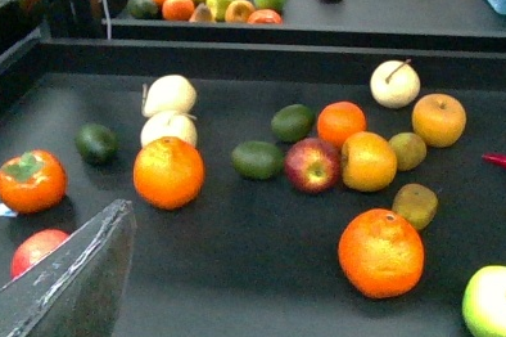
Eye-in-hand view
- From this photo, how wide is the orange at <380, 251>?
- 9.8 cm
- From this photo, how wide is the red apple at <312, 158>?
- 8.1 cm
